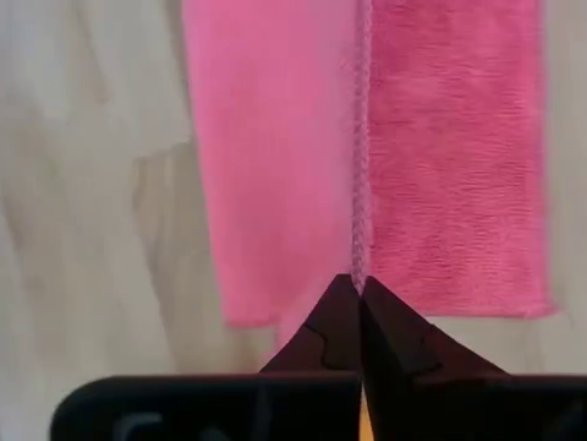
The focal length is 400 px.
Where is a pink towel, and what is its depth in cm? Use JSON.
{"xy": [280, 79], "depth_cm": 18.9}
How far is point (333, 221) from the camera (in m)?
0.19
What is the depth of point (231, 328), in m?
0.21
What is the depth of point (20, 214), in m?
0.24
